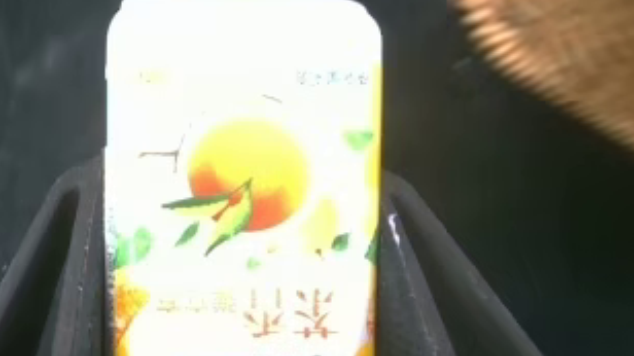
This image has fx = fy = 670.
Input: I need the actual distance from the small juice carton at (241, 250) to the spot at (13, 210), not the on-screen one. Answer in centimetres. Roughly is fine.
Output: 9 centimeters
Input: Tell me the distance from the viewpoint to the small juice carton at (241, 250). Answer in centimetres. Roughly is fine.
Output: 10 centimeters
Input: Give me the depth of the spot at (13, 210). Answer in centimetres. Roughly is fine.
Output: 16 centimeters
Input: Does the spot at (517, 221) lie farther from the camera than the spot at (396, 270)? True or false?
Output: True
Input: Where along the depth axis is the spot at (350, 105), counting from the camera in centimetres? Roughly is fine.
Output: 10 centimeters
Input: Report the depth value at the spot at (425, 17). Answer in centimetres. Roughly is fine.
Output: 18 centimeters
